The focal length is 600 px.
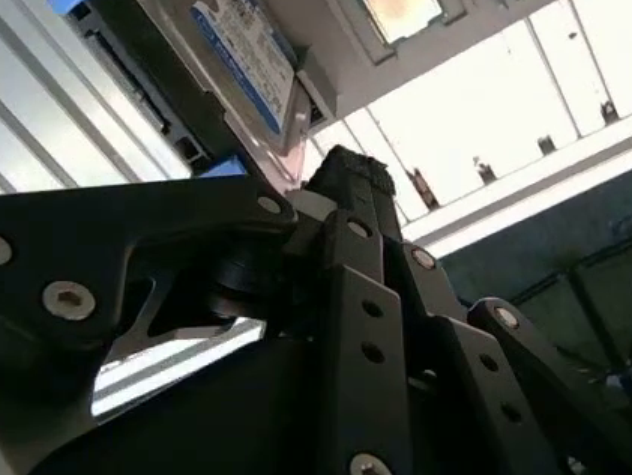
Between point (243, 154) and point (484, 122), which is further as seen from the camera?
point (484, 122)

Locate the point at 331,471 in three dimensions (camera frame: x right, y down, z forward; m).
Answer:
(0.002, 0.025, 0.066)

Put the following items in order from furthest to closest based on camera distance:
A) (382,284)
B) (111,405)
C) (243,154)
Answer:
(111,405), (243,154), (382,284)

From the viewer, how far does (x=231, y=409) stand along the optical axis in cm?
7.6

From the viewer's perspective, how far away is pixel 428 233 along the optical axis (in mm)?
409

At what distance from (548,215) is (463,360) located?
4.431 ft

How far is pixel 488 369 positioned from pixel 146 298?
5.8 cm

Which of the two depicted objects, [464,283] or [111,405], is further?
[464,283]

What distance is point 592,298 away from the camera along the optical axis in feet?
4.621

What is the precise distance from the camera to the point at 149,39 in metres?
0.187

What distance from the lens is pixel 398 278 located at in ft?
0.408

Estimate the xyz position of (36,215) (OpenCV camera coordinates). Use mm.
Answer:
(-40, -3, 84)

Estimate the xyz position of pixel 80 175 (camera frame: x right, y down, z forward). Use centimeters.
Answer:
(-15.7, -4.2, 39.4)

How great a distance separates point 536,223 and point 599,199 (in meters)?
0.144

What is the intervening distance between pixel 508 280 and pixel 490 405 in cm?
143.0

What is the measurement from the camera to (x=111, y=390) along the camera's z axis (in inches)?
19.94

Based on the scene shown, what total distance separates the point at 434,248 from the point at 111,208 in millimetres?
340

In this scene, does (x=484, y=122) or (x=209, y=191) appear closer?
(x=209, y=191)

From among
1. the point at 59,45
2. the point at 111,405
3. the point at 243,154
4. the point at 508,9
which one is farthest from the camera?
the point at 111,405

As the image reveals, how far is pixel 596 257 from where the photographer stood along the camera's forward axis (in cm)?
137.8

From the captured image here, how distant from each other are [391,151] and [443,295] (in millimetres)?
265

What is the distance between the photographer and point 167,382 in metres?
0.496

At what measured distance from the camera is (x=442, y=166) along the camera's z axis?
38.1 centimetres
